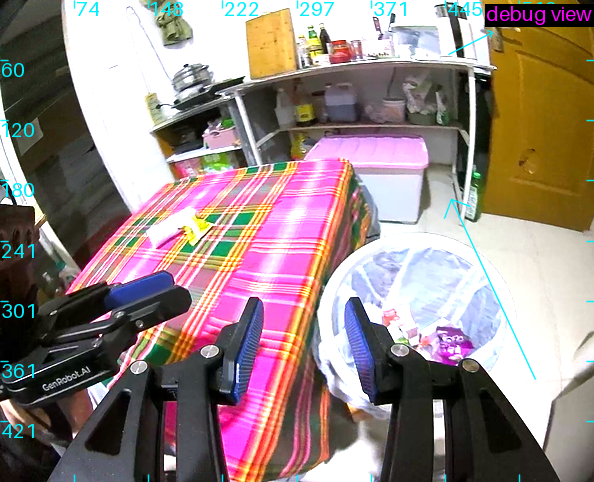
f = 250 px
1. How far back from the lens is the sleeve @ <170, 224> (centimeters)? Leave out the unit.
41.5
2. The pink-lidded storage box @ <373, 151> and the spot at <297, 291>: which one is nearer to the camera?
spot at <297, 291>
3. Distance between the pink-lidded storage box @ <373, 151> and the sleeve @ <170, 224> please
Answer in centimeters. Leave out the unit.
86.0
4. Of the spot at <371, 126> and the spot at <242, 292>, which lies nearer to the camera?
spot at <242, 292>
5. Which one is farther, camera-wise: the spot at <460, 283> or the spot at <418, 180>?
spot at <418, 180>
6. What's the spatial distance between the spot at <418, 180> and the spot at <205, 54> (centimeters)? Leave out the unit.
160.0
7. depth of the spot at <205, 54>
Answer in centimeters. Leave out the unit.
124.7
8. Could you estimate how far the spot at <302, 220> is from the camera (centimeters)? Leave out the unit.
36.9
